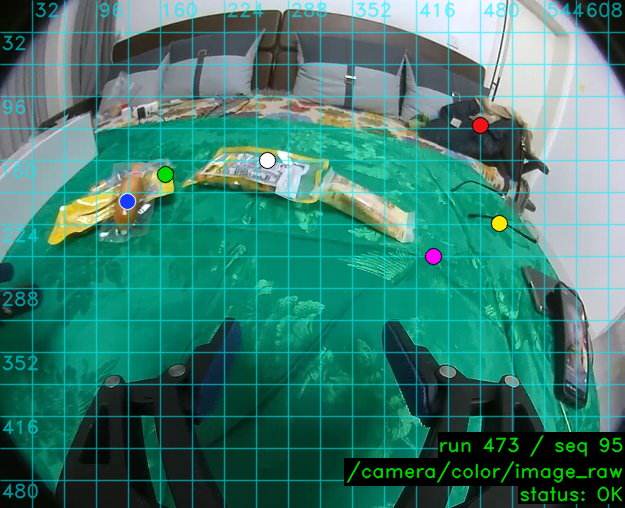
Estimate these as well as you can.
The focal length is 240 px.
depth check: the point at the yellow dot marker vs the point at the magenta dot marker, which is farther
point at the yellow dot marker
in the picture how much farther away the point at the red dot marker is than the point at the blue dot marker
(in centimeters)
61.5
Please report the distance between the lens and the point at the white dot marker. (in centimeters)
24.6
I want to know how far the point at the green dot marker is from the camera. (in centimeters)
22.1
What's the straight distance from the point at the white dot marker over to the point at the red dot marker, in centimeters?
112.8
